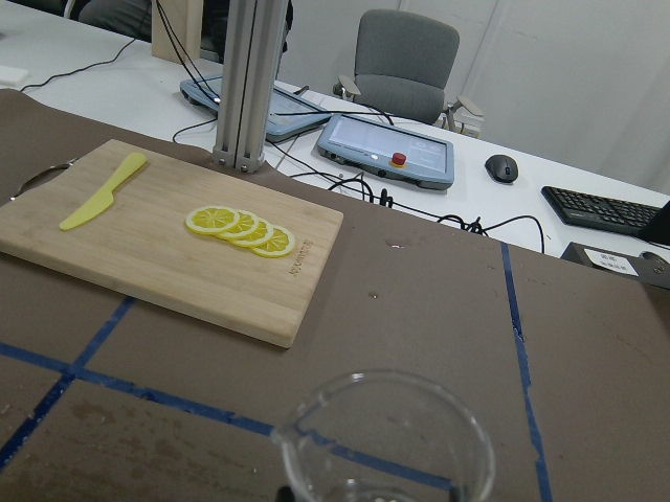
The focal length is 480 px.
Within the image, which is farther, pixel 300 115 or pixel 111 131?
pixel 300 115

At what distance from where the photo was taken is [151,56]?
1.261 metres

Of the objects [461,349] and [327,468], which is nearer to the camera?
[327,468]

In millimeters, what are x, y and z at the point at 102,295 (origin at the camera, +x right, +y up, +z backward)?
(-220, -43, -455)

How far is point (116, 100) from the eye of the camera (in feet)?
3.326

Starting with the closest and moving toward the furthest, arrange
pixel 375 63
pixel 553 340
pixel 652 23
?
pixel 553 340, pixel 375 63, pixel 652 23

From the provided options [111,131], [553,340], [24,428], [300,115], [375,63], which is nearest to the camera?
[24,428]

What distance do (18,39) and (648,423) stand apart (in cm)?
144.3

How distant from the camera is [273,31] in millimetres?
572

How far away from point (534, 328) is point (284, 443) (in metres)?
0.339

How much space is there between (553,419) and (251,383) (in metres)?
0.287

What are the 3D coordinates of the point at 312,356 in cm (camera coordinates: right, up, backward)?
(-2.2, -10.1, -45.6)

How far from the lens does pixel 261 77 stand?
0.605 metres

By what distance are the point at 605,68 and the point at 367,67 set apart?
1176mm

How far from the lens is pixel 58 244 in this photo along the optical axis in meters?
0.470

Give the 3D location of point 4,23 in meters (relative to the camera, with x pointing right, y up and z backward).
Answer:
(-0.838, 0.572, -1.214)

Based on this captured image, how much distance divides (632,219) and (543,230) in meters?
0.273

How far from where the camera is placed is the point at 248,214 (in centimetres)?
56.3

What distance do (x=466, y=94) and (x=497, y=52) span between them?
236 mm

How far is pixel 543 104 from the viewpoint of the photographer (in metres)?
2.409

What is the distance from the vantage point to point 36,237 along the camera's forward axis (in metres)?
0.470

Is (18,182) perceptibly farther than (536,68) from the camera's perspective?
No

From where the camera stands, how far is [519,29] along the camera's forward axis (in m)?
2.245
